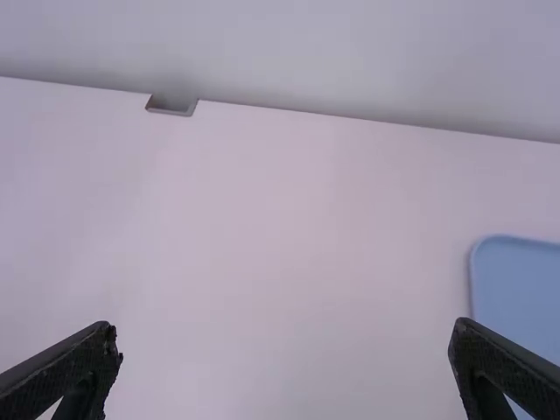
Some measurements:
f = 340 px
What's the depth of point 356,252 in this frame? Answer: 0.337 metres
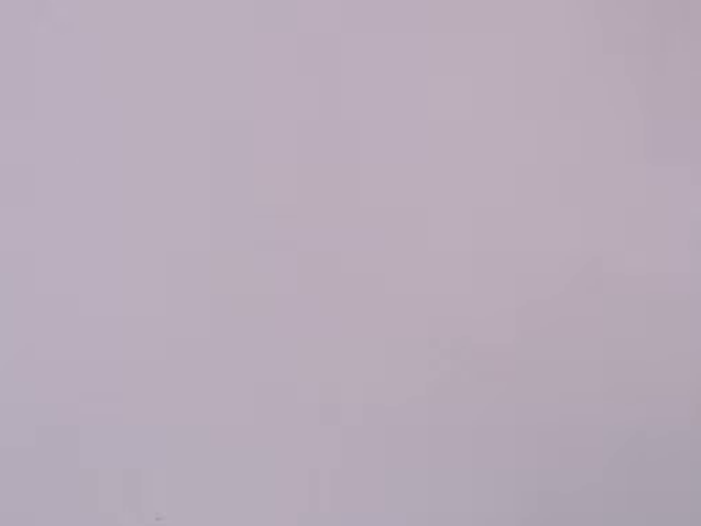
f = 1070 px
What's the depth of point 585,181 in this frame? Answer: 0.347 metres
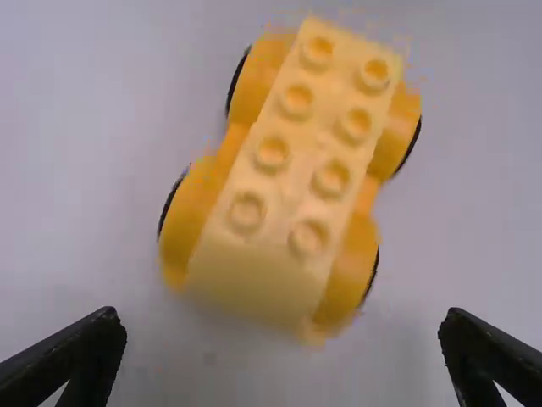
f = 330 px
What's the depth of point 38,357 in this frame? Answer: 0.064 metres
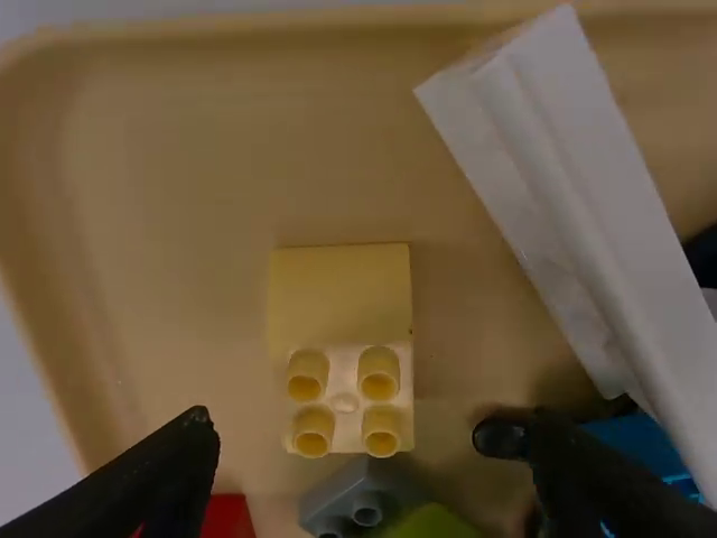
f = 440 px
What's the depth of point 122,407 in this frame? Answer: 0.130 metres
